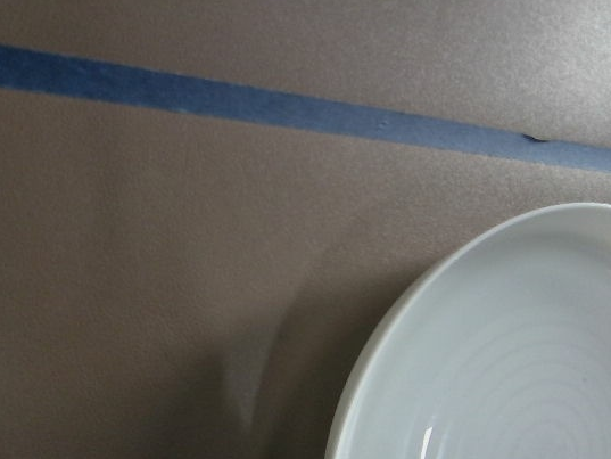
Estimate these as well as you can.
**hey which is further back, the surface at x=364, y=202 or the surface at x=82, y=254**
the surface at x=364, y=202

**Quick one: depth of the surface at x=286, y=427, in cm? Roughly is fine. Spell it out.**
seventeen centimetres

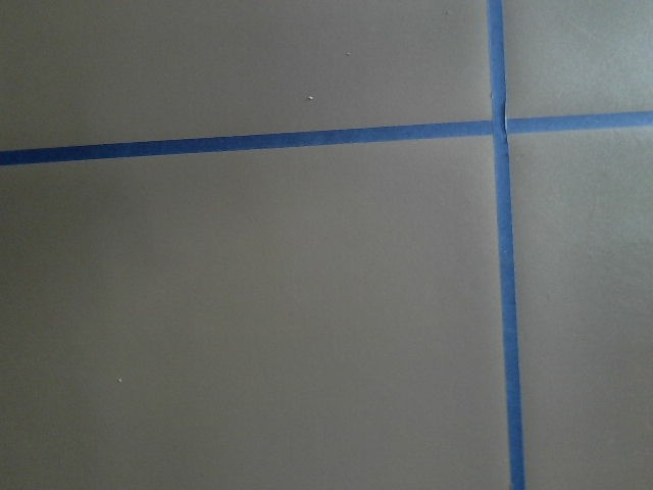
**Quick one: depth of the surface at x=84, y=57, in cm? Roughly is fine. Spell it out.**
thirty-four centimetres

